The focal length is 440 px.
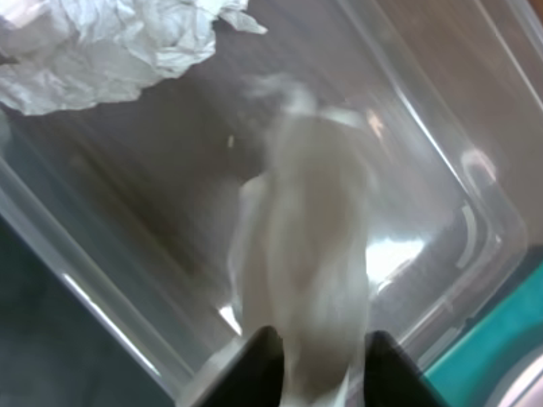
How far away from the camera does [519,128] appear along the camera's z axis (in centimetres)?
27.0

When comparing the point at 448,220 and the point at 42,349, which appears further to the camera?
the point at 448,220

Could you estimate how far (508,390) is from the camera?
0.25 meters

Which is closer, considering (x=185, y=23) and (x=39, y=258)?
(x=185, y=23)

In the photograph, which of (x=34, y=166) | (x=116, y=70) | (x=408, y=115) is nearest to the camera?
(x=116, y=70)

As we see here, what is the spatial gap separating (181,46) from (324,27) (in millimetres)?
87

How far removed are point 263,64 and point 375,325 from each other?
16.4 centimetres

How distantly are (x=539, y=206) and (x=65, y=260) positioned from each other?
286mm

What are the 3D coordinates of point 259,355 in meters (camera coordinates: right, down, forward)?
(-0.002, 0.027, 0.079)

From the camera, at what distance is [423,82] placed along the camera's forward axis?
25.6 cm

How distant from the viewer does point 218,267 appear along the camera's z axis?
0.24 meters

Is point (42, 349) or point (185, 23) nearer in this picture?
point (185, 23)

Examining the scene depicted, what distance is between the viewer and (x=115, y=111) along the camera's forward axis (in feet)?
0.76

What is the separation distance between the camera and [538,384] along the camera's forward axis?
266mm

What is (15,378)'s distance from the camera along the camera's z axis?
0.23 m

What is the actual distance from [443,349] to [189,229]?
17.0 centimetres

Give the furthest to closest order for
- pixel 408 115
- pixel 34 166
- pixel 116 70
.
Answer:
pixel 408 115 → pixel 34 166 → pixel 116 70

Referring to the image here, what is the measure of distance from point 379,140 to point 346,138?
0.065ft

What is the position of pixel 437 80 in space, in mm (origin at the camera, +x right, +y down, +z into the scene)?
(102, -76, 258)

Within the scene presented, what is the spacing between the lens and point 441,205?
26.1cm

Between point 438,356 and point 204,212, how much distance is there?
16.6 centimetres

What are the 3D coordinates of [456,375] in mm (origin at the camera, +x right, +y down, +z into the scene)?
(116, 108, 265)

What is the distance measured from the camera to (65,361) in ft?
0.77
